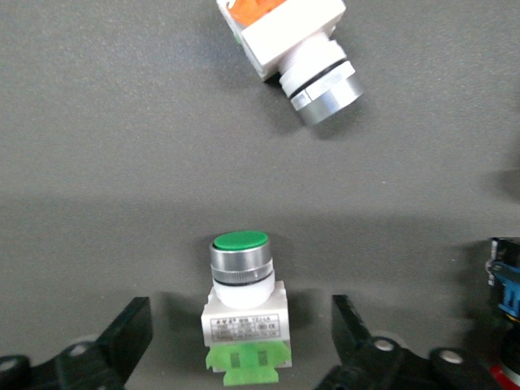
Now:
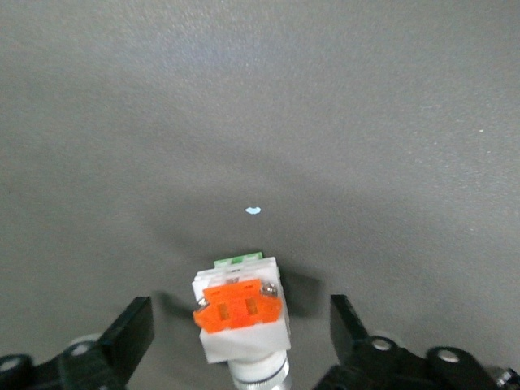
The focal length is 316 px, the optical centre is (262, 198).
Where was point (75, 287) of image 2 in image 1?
[98, 100]
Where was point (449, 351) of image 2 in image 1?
on the gripper
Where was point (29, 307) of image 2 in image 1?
[58, 144]
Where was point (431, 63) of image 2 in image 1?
out of view
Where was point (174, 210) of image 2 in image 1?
out of view
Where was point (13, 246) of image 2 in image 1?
[20, 76]
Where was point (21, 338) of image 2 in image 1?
[62, 186]
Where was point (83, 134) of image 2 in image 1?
out of view
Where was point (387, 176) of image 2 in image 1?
out of view
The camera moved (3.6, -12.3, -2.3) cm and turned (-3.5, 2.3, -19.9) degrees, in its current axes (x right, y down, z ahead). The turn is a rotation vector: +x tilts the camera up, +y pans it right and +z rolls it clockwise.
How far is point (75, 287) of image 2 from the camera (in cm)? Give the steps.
In image 1: (98, 100)
Lens distortion: small
Corrected for the turn = (98, 100) rotated by (3.5, -2.3, 19.9) degrees = (126, 21)
Disparity in y = 21 - 287 = -266 px
Pixels from centre = 21 - 198 = -177 px
Depth = (focal length × move down - pixels from centre × move ahead) / disparity = (316 × (-12.3) - (-177) × (-2.3)) / (-266) = (-3886.8 - 407.1) / (-266) = -4293.9 / (-266) = 16.1 cm
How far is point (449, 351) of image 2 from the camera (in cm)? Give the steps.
In image 1: it moves with the camera, so can't triangulate
Depth ≈ 9.8 cm
